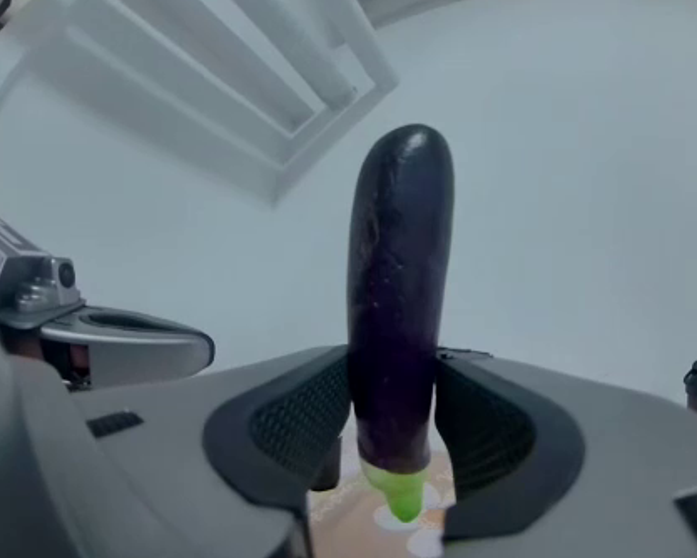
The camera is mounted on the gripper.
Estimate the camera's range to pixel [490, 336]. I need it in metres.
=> Roughly 0.499 m
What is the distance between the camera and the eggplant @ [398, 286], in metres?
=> Roughly 0.095 m
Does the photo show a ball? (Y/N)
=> N
